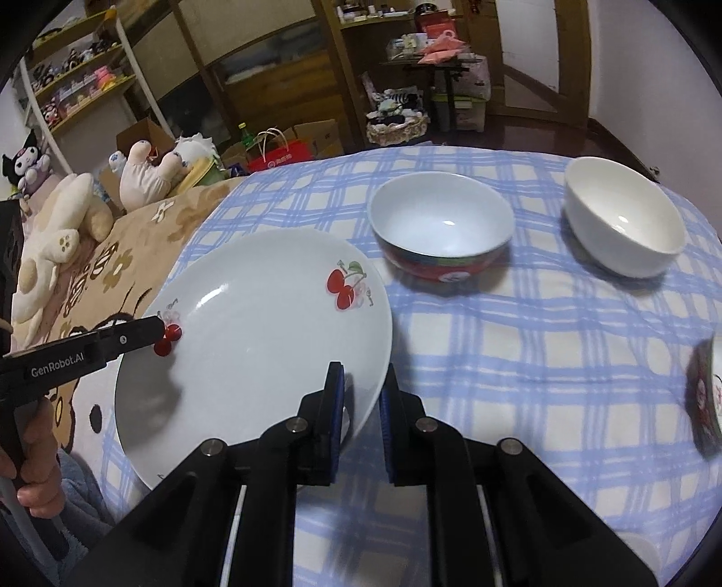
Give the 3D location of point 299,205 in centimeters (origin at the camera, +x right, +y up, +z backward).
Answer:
(-7.5, 11.7, -32.9)

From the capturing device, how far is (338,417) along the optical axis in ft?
0.286

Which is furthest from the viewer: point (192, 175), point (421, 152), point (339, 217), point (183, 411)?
point (192, 175)

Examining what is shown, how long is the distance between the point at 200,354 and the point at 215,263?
7.0cm

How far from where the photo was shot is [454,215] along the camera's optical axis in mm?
225

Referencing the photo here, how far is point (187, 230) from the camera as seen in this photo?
386 millimetres

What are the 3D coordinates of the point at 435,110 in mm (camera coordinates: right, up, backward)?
(392, 979, -1164)

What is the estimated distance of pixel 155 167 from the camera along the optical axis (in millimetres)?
628

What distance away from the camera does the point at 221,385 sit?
156 millimetres

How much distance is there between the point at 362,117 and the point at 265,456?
4.508 feet

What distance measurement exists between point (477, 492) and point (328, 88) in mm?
1427

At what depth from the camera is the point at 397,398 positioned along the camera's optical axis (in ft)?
0.302

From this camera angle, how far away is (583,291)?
6.53 inches

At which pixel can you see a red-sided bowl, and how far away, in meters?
(442, 225), 0.232 meters

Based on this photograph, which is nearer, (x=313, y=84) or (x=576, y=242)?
(x=576, y=242)

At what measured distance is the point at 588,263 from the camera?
0.603ft

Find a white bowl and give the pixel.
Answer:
(626,216)

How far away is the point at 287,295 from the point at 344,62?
121.7 centimetres

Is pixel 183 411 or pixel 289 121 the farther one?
pixel 289 121
